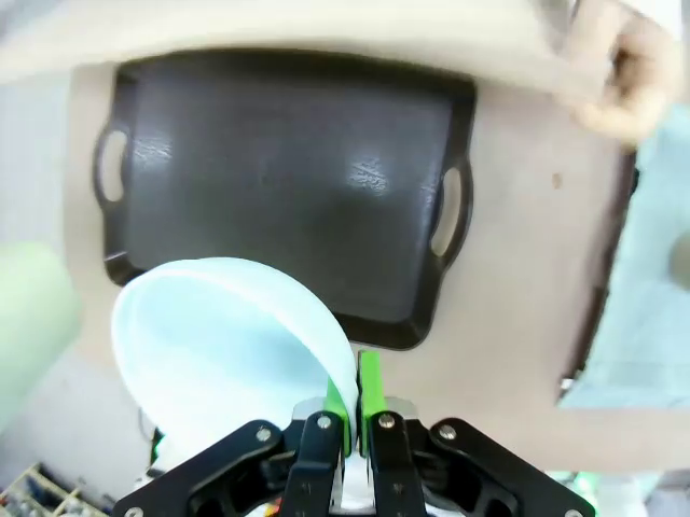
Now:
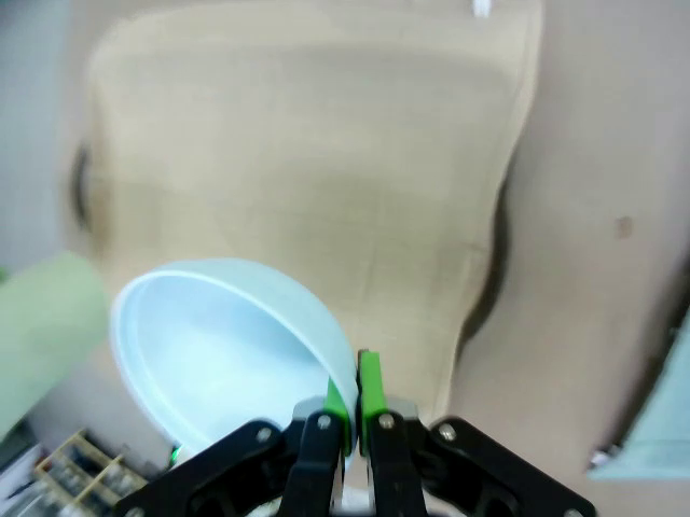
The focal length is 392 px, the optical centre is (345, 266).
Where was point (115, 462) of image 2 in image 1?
[72, 496]
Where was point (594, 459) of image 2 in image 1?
[563, 385]
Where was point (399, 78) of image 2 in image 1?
[388, 74]
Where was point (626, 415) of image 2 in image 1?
[583, 342]
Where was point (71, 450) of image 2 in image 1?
[27, 485]
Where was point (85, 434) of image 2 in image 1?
[39, 468]
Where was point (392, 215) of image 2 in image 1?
[383, 176]
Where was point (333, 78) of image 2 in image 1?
[338, 73]
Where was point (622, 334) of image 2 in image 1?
[568, 267]
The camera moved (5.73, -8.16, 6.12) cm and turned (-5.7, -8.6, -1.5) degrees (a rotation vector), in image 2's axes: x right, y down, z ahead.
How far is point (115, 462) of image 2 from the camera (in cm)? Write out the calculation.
Match in image 1: (72, 496)
Lens distortion: too large to triangulate
Depth ≈ 242.3 cm
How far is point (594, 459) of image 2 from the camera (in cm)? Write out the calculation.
Match in image 1: (563, 385)
Lens distortion: too large to triangulate
Depth ≈ 30.3 cm
